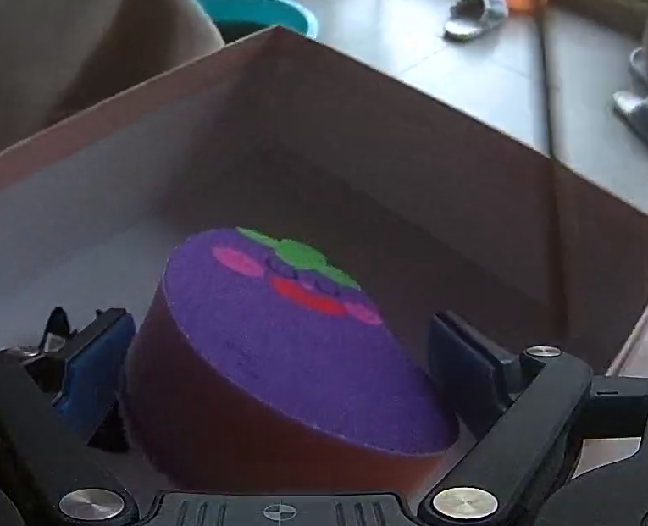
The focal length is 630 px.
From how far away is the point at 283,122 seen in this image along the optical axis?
0.308 m

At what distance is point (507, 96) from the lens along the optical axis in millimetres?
1406

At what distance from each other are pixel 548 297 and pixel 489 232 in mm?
37

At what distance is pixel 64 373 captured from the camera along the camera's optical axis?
10.2 cm

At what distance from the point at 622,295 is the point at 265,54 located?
18.4 centimetres

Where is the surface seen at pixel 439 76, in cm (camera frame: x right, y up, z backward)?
(28.0, 43.9, -145.3)

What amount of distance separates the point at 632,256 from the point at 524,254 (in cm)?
4.8

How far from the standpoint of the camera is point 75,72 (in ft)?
0.845

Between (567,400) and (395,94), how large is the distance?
184mm

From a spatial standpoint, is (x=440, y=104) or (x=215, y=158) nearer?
(x=440, y=104)

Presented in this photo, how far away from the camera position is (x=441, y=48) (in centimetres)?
155.0

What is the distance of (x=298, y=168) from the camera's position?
12.11 inches

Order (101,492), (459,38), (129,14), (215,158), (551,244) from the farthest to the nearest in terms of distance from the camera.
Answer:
(459,38) → (215,158) → (129,14) → (551,244) → (101,492)

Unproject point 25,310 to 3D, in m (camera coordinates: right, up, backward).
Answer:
(-0.119, -0.022, -0.236)

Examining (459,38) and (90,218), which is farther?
(459,38)

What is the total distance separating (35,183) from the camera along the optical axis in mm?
217

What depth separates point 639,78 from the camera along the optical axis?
1467 mm

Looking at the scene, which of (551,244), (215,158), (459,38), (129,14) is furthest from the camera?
(459,38)

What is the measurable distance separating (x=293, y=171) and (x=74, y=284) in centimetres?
11.9

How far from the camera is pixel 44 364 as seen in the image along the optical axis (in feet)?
0.327

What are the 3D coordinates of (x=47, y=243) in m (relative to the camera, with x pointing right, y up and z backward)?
(-0.110, 0.005, -0.236)

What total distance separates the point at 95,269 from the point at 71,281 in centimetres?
1.2

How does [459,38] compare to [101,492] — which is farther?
[459,38]
